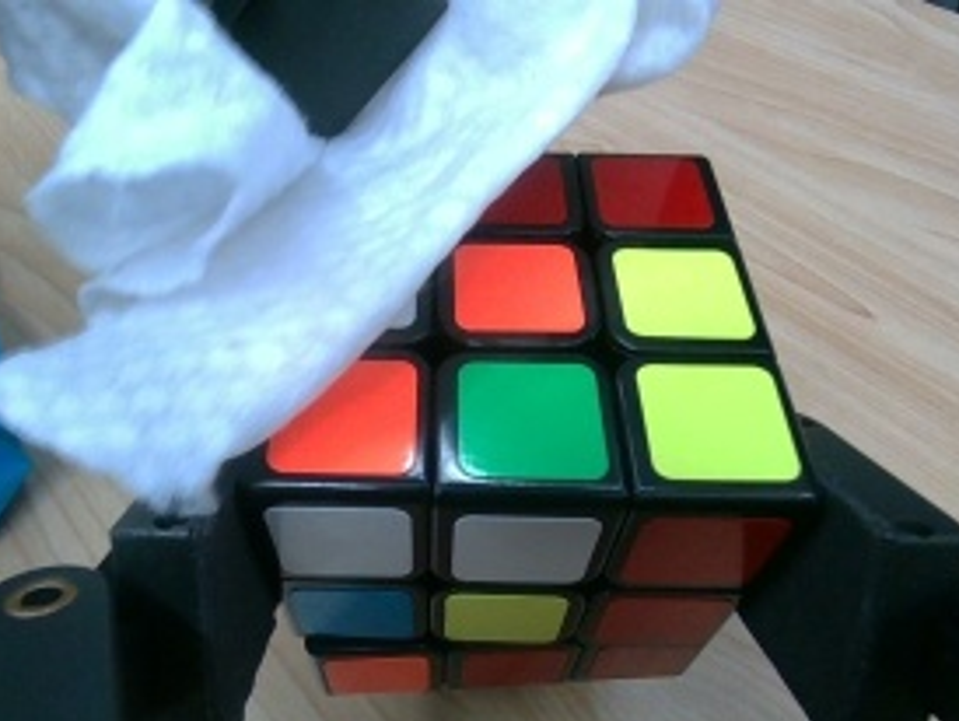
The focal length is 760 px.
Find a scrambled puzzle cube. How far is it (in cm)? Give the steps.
Location: (526, 498)
Endpoints: (260, 532), (775, 360)
Span in the image = √((775 - 260)² + (532 - 360)²) = 543 px
Real span ≈ 5.2 cm
Depth = focal length · real span / span in the image = 760 · 5.2 / 543 = 7.3 cm
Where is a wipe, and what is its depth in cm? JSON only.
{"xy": [239, 306], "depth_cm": 7.2}
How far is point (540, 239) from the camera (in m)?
0.082
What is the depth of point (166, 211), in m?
0.067
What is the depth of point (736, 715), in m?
0.141
